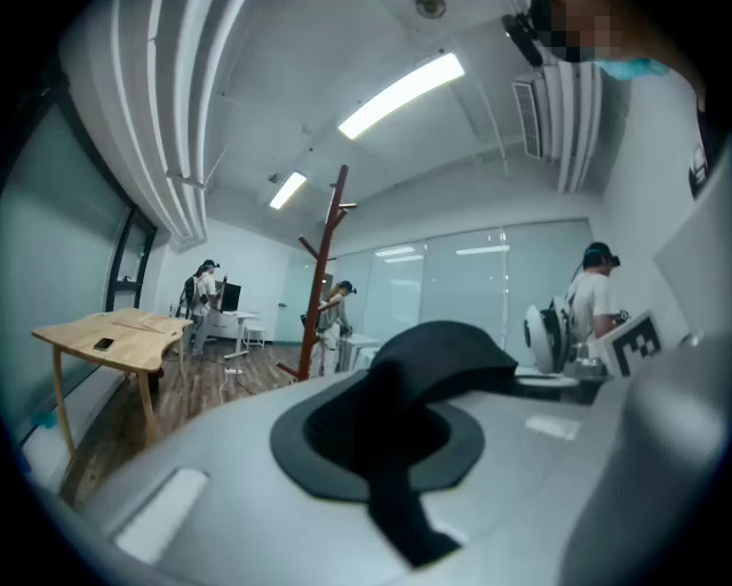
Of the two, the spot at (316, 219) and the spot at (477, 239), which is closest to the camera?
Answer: The spot at (477, 239).
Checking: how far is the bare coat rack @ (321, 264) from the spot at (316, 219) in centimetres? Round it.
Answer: 470 cm.
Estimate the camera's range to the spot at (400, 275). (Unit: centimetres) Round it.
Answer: 289 cm.
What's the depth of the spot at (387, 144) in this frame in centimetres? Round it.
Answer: 210 cm.
